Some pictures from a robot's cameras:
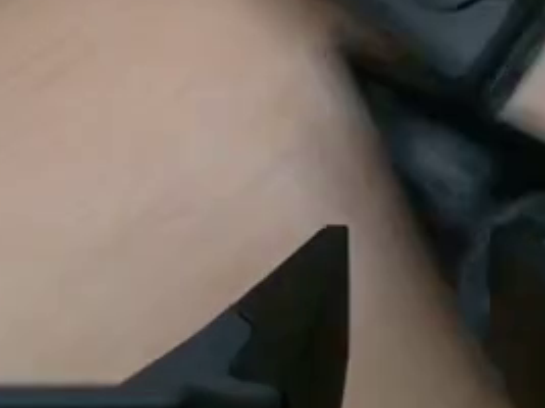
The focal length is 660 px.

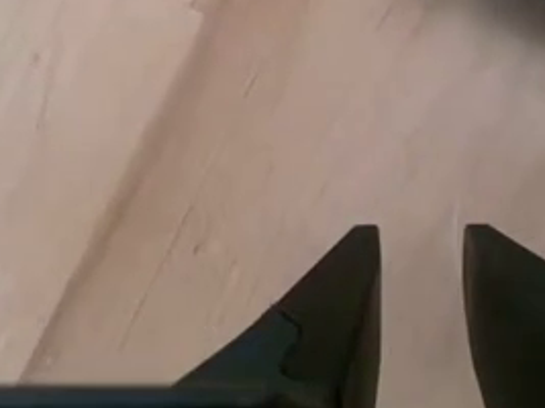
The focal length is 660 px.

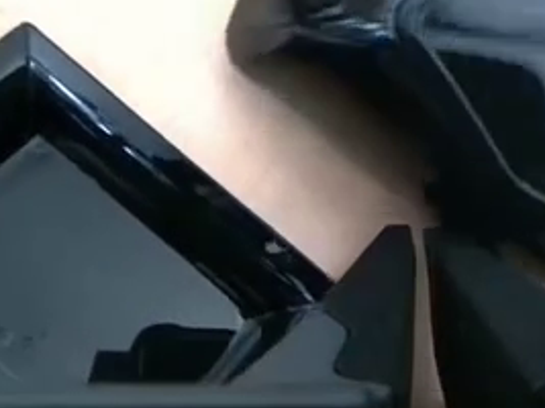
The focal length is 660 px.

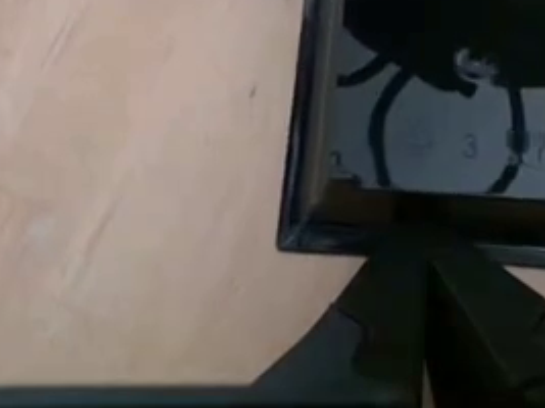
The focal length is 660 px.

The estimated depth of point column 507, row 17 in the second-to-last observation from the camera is 0.082 m.
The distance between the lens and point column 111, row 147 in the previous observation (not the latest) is 0.103 m.
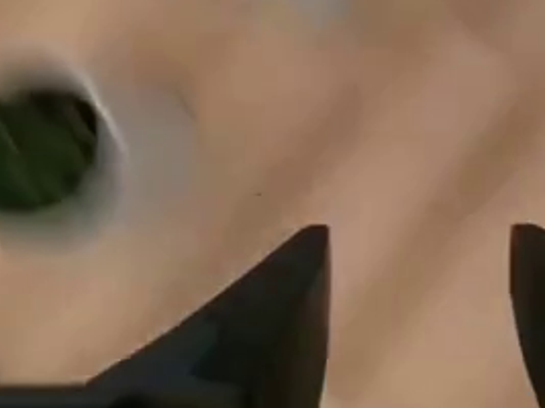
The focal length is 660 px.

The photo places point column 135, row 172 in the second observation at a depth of 0.144 m.
